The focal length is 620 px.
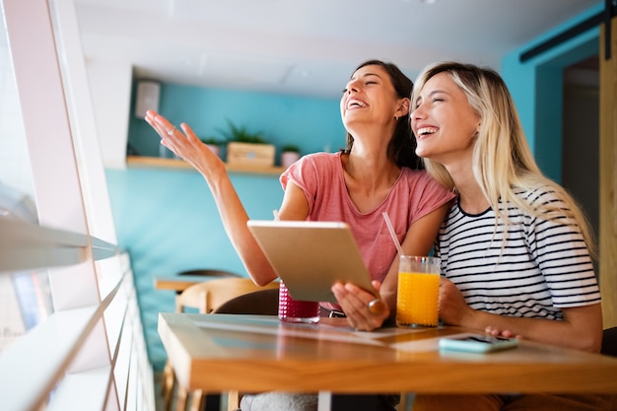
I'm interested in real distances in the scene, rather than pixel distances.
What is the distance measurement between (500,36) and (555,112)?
718mm

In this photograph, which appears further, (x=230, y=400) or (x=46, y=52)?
(x=230, y=400)

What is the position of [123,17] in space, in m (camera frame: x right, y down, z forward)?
(-1.30, -1.33, 4.36)

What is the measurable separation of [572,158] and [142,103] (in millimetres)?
3596

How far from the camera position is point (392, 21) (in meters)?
4.36

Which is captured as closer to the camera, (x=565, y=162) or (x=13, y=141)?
(x=13, y=141)

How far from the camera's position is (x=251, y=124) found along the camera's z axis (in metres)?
5.48

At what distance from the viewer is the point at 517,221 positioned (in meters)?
1.48

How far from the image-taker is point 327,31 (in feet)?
15.0

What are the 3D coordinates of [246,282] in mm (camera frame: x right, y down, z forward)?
(-284, 355, 2850)

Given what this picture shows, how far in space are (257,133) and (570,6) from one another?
2658mm

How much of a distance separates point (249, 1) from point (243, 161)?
1441 mm

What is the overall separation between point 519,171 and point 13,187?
1.40 m

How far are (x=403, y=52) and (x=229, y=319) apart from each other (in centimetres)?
405

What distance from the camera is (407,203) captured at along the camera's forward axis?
1718mm

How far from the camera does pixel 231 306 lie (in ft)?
5.55

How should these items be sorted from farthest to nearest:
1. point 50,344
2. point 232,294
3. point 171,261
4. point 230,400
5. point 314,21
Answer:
point 171,261
point 314,21
point 232,294
point 230,400
point 50,344

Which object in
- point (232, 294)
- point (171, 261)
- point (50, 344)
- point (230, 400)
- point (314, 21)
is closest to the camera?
point (50, 344)

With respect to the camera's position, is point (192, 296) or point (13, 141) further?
point (192, 296)

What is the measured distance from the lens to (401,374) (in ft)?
2.53

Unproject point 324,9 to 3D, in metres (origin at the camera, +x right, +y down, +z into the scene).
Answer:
(0.11, -1.32, 4.17)

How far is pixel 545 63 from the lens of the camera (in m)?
4.64

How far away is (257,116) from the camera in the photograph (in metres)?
5.50
